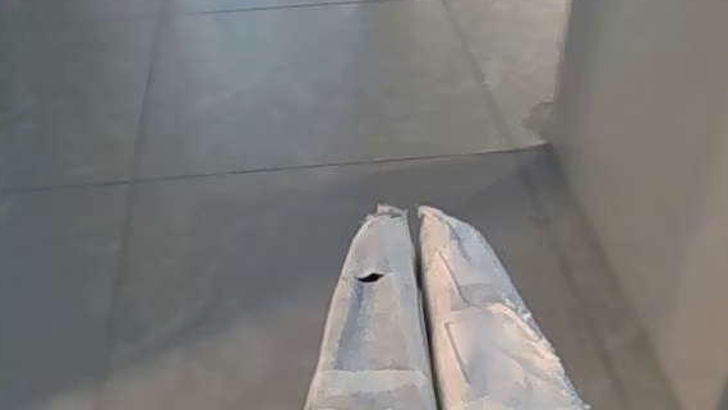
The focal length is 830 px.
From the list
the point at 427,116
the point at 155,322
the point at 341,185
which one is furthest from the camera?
the point at 427,116

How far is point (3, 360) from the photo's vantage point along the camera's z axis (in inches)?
40.13

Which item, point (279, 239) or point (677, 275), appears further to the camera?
point (279, 239)

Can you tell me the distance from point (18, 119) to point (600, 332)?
107.0cm

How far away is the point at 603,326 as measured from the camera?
1.06m

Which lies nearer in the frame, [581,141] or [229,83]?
[581,141]

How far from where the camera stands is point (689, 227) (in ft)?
2.99

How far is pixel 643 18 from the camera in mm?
996

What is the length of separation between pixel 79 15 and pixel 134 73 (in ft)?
1.07

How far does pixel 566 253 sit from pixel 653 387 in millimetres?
254

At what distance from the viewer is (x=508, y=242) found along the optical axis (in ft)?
3.92

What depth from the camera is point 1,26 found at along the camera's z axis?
1801mm

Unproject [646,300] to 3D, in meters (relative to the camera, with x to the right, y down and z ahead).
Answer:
(0.348, 0.121, 1.030)

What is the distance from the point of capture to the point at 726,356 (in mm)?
841

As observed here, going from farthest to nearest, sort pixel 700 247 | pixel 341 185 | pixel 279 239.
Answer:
pixel 341 185, pixel 279 239, pixel 700 247

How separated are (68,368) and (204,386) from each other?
0.583 ft

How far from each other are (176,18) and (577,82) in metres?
0.95

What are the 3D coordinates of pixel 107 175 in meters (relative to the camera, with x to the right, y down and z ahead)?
(-0.416, -0.044, 1.342)

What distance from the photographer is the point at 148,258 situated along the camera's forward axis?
46.24 inches

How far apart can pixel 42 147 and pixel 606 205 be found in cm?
92.3

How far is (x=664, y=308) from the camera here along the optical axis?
980 mm

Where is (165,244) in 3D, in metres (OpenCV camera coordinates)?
(-0.290, 0.060, 1.201)

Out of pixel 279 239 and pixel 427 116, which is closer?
pixel 279 239
